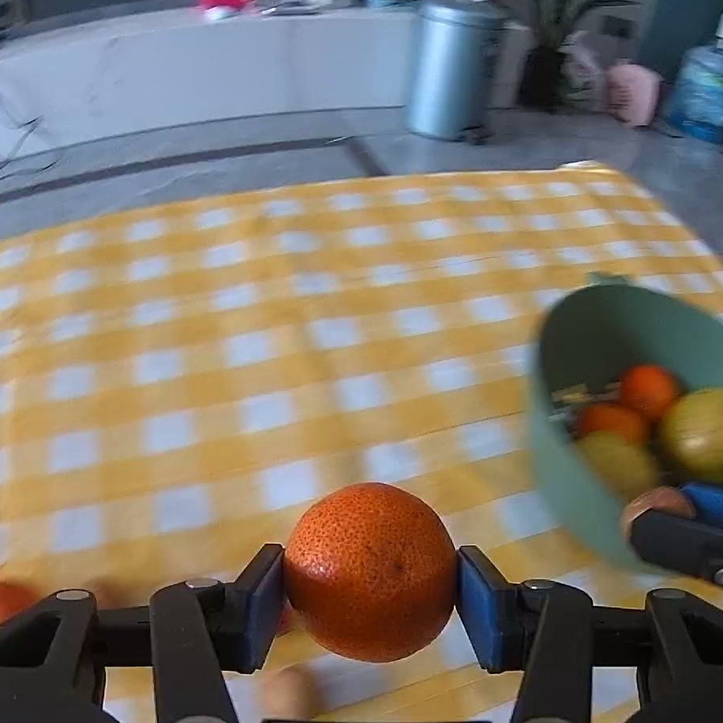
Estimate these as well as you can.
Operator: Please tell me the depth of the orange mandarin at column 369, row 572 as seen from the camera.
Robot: Somewhere near 13.1 centimeters.
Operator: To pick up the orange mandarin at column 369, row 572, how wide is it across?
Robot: 4.2 centimeters, roughly.
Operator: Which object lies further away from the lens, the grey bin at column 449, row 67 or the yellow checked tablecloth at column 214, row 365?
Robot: The grey bin is the more distant one.
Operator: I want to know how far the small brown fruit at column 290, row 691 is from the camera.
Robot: 24.4 centimeters or so.
